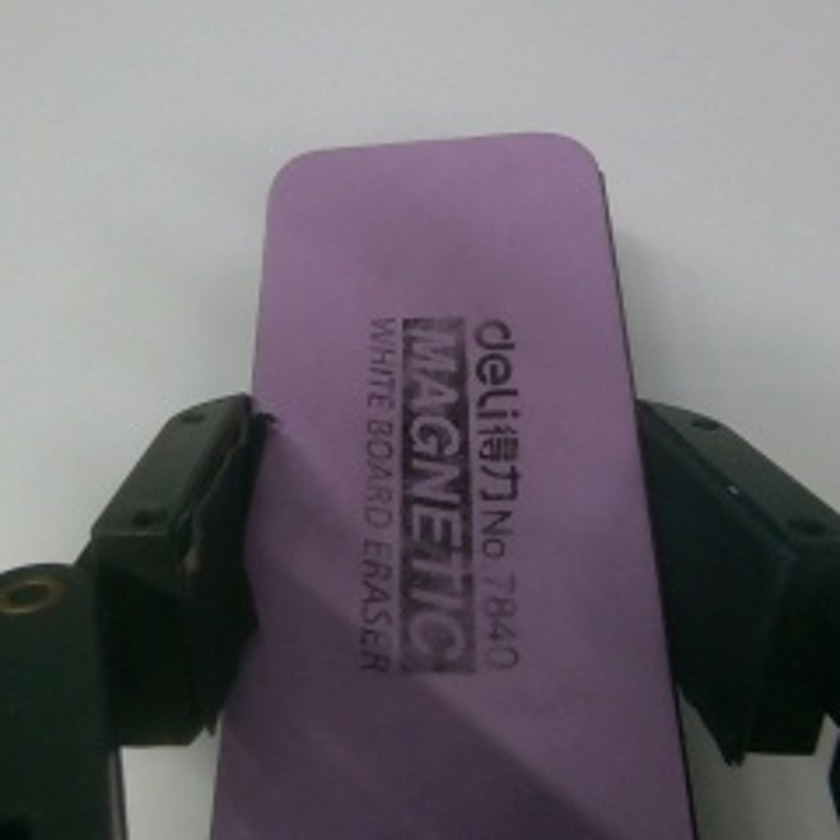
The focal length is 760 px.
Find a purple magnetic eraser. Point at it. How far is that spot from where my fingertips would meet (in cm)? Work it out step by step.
Where the fingertips would meet: at (423, 463), depth ~ 11.2 cm
Purple magnetic eraser: at (453, 712), depth ~ 7.4 cm
Forward = object depth - fingertip depth = 7.4 - 11.2 = -3.8 cm
Right of the fingertips ~ 0.0 cm
Down from the fingertips ~ 2.2 cm
Total distance = sqrt(forward**2 + right**2 + down**2) = sqrt((-3.8)**2 + 0.0**2 + 2.2**2) = 4.4 cm
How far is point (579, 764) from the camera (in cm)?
7.1
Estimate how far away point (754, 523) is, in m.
0.07
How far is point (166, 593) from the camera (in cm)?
6.6
